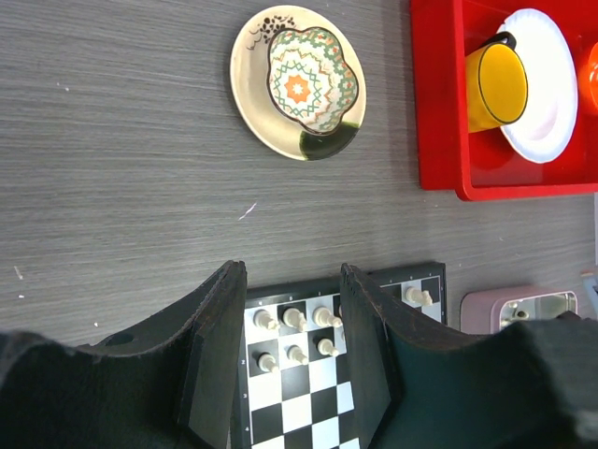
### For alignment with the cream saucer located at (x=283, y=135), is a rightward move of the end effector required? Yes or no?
No

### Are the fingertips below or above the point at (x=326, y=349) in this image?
Above

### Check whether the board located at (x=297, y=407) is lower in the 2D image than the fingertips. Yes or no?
Yes

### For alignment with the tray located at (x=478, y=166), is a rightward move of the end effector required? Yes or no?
Yes

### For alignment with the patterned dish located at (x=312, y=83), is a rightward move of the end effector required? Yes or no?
Yes

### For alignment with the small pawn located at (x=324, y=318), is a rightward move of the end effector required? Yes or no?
Yes

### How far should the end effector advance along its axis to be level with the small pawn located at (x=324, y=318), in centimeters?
About 8.3 cm

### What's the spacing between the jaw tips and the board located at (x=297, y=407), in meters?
About 0.264 m

